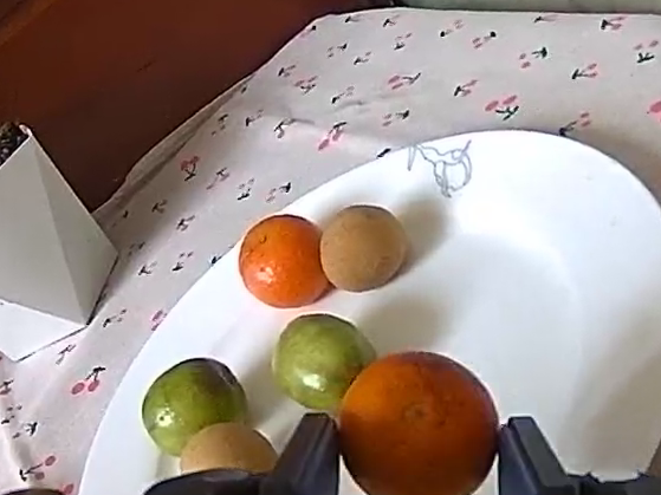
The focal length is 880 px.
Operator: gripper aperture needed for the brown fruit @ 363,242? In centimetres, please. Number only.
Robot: 2.8
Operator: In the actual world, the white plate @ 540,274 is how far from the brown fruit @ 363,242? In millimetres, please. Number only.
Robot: 58
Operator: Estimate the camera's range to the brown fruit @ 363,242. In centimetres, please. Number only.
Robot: 27.5
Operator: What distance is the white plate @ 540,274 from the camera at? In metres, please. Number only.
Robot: 0.251
